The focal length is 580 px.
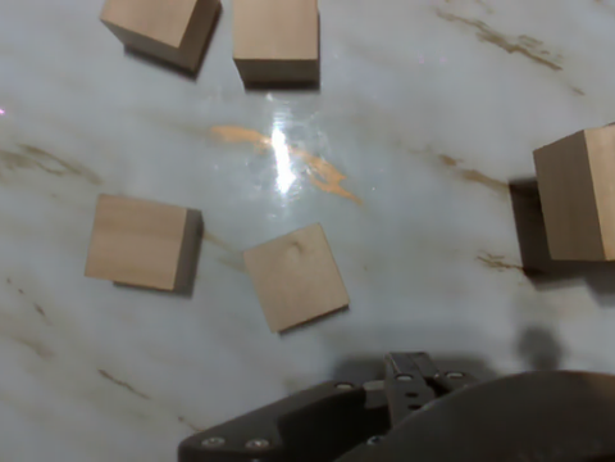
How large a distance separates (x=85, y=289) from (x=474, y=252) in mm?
253

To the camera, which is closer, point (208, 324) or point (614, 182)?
point (614, 182)

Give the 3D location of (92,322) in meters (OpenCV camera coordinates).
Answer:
(-0.138, 0.059, 0.375)

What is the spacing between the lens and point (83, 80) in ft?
1.241

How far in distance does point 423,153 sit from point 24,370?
11.52 inches

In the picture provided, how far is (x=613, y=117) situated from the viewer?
0.379m

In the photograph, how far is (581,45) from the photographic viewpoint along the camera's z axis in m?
0.381

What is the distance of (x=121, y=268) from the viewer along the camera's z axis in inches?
12.88

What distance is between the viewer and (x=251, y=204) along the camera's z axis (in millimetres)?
377

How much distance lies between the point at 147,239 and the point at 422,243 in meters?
0.172

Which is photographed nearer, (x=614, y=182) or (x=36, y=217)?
(x=614, y=182)

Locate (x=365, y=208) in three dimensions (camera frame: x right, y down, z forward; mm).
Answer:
(38, -15, 377)

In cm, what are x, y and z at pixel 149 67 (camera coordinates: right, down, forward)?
(-10.3, -10.6, 37.9)

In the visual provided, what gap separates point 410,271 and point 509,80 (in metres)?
0.141

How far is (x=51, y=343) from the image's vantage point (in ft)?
1.228

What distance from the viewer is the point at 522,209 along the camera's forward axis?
37.7 cm

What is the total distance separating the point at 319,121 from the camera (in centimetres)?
37.9

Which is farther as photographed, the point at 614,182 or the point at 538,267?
the point at 538,267

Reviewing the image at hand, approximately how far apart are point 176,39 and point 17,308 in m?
0.199

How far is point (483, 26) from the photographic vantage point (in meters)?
0.382

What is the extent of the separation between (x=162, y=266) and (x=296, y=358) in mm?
108
